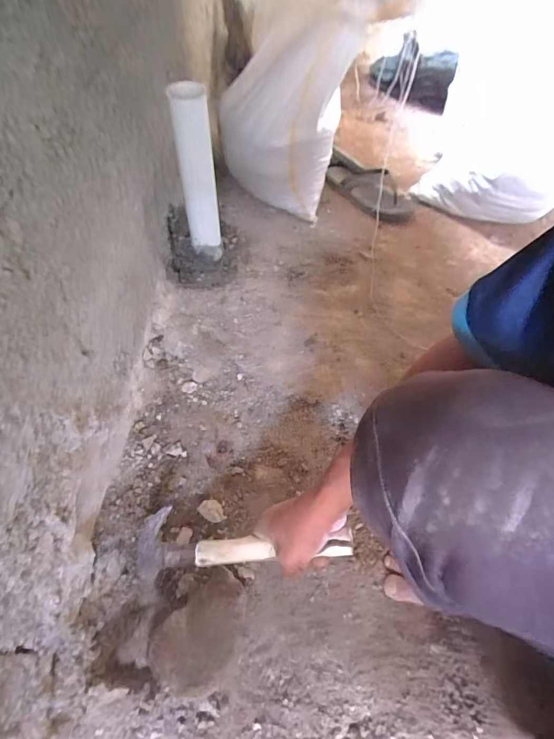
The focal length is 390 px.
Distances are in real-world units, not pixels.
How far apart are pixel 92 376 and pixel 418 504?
16.65 inches

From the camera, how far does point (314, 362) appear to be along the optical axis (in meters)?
0.727

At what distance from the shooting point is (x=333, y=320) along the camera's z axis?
0.799 m

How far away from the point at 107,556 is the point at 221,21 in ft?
4.322

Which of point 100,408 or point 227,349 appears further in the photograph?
point 227,349

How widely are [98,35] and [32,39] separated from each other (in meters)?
0.138

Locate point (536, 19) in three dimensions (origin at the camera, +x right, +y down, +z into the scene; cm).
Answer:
(51.6, -69.7, 78.3)

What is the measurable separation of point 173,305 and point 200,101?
328mm

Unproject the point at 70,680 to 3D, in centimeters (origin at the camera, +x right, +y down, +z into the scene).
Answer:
(-22.6, 34.2, 43.2)

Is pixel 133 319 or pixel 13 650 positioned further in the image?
pixel 133 319

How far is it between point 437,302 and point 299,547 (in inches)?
23.26

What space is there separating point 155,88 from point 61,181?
375 mm

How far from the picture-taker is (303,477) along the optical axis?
62.2 centimetres

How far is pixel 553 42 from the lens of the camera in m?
0.857

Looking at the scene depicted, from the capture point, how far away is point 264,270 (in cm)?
86.1

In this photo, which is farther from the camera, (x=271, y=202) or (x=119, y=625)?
(x=271, y=202)

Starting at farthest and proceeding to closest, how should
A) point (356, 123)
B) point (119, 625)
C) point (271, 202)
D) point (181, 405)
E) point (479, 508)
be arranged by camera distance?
1. point (356, 123)
2. point (271, 202)
3. point (181, 405)
4. point (119, 625)
5. point (479, 508)

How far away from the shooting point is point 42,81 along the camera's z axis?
0.358 metres

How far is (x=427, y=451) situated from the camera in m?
0.208

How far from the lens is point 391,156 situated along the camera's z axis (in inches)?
41.06

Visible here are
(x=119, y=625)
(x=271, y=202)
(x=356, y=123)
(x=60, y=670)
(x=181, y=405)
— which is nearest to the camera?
(x=60, y=670)

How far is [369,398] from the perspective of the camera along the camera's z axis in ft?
2.284

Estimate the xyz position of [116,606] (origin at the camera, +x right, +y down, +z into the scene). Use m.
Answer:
(-0.209, 0.309, 0.512)
